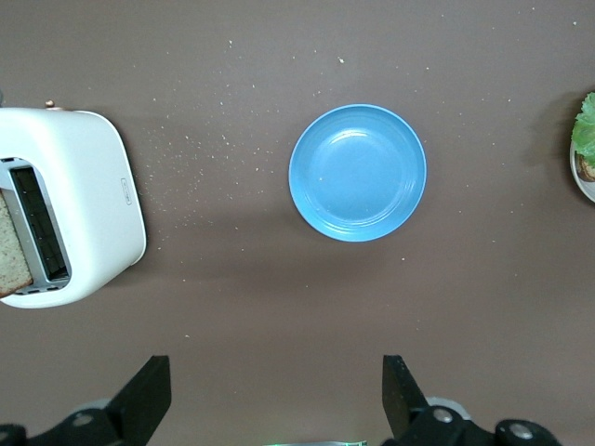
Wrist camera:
Measured in 3D, the distance from pixel x=429, y=286 to pixel x=396, y=64 is 34 centimetres.
The actual distance between pixel x=187, y=350 and pixel x=524, y=125 is close to 64 centimetres.
The depth of pixel x=396, y=64 is 50 centimetres.
Pixel x=573, y=119 is at a depth of 53 centimetres.
